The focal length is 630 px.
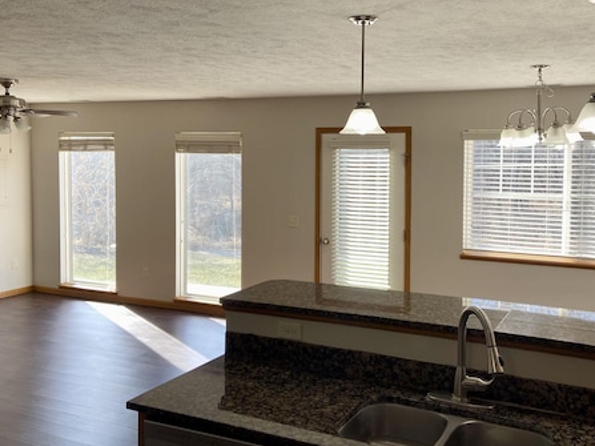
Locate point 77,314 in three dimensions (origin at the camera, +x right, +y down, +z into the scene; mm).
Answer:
(-2396, 1000, 7120)

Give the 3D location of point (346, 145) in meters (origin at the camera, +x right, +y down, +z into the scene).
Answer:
(0.49, -0.76, 6.18)

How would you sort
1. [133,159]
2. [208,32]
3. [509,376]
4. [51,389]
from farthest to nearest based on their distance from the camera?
[133,159], [51,389], [208,32], [509,376]

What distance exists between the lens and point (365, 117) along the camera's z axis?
273 cm

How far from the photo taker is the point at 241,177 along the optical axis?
22.3 ft

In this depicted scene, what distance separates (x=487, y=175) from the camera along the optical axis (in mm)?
5569

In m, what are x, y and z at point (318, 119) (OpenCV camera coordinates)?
(0.22, -1.05, 6.30)

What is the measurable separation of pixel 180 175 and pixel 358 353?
16.7ft

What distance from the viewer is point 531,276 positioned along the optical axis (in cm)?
539

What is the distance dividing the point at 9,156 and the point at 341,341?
6.62 metres

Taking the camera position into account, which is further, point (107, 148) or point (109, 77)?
point (107, 148)

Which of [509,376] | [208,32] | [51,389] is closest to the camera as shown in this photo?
[509,376]

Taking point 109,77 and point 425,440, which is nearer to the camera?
point 425,440

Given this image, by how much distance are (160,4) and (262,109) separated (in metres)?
4.00

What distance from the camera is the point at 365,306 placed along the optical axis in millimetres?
2591

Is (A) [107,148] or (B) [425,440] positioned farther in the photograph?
(A) [107,148]

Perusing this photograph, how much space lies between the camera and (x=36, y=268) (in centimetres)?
828

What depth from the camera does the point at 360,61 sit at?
13.2 ft

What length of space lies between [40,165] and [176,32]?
5531 mm

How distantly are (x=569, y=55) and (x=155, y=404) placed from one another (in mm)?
2994

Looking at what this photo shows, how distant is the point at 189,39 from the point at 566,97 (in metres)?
3.36

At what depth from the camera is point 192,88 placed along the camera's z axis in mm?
5761

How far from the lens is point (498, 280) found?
5.54m
